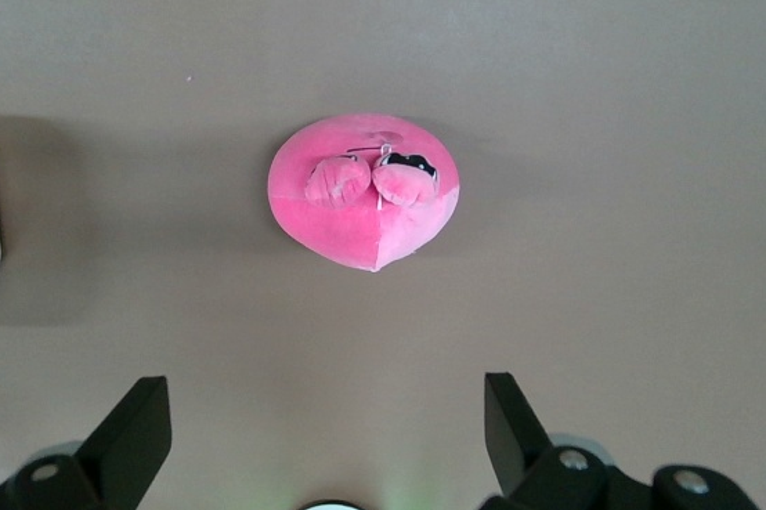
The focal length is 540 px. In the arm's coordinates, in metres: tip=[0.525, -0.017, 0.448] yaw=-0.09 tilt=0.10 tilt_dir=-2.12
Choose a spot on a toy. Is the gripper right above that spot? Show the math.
Toy: at (361, 184)
Where the gripper would land: (360, 194)
Offset right in the picture ≈ 0.001 m
Offset up in the picture ≈ 0.009 m
Picture right, in the arm's axes = (cos(yaw), sin(yaw)) = (cos(-0.09), sin(-0.09)) = (0.996, -0.090)
Picture up, in the arm's axes = (-sin(yaw), cos(yaw)) = (0.090, 0.996)
Move = offset right × picture right + offset up × picture up = 0.001 × (0.996, -0.090) + 0.009 × (0.090, 0.996) = (0.002, 0.009) m
Target = tip + move = (0.525, -0.017) + (0.002, 0.009) = (0.527, -0.008) m
Length of the move = √(0.002² + 0.009²) = 0.009 m
Lined up (within 0.02 m)? 0.009 < 0.02, so yes
